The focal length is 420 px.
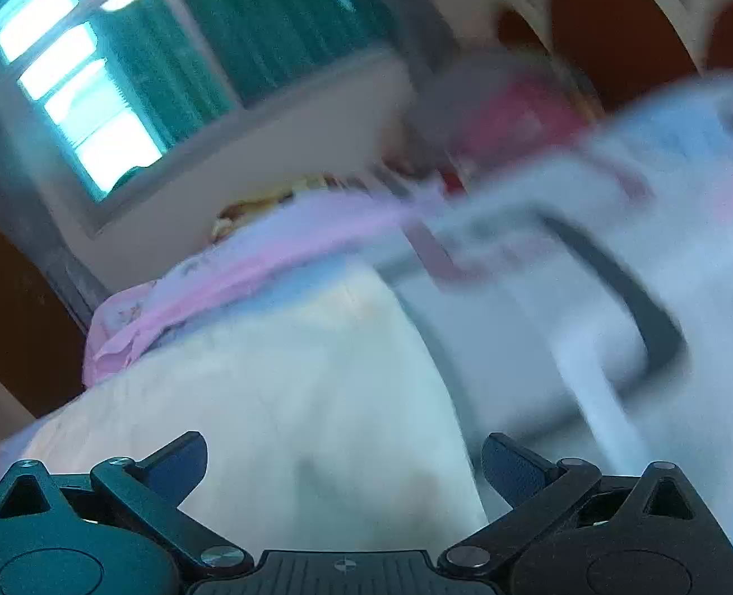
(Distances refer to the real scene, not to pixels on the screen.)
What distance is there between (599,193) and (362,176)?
4.439ft

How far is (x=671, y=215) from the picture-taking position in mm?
288

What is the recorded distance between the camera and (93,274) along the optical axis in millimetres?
1668

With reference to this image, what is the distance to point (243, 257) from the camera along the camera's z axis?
0.646 metres

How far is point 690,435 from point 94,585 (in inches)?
9.62

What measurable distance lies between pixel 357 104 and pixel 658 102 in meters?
1.330

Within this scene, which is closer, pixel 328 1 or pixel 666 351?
pixel 666 351

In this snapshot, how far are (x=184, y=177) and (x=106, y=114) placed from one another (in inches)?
19.93

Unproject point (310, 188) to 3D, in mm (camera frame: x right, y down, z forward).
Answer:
(-205, -407, 1506)

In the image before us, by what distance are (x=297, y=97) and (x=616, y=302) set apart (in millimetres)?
1605

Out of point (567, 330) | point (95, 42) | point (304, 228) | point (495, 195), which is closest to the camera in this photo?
point (567, 330)

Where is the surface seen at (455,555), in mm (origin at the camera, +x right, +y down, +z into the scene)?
(14, 39, 54)

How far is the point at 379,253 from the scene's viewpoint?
449 mm

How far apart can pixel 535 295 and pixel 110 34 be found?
77.52 inches

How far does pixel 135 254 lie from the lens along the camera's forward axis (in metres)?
1.677

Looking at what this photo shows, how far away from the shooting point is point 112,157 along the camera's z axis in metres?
1.549

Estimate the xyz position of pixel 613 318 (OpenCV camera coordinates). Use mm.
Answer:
(165, 10, 245)

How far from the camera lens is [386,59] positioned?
1.533m

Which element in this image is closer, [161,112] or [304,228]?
[304,228]

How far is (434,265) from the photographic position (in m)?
0.386

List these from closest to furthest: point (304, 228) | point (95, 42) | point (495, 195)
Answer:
point (495, 195)
point (304, 228)
point (95, 42)

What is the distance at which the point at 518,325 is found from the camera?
0.923 ft

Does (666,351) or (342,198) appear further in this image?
(342,198)
